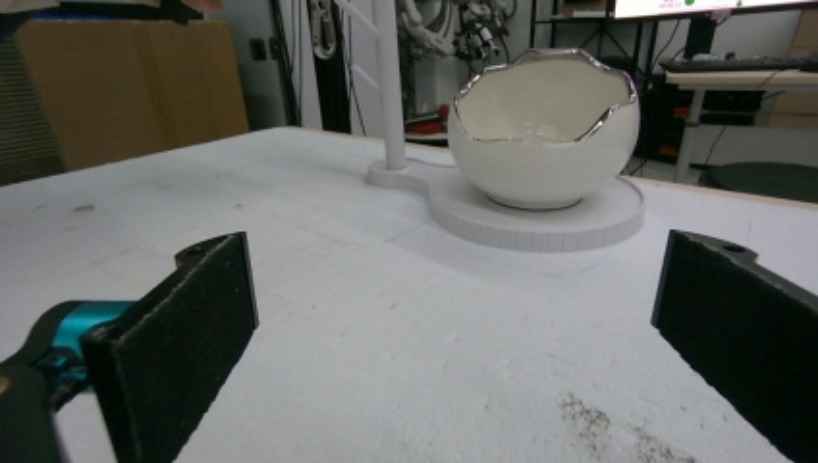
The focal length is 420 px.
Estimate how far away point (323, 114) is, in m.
1.612
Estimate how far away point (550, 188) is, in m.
0.275
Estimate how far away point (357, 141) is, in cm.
59.8
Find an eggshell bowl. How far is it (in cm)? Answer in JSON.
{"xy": [543, 114], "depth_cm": 34.5}
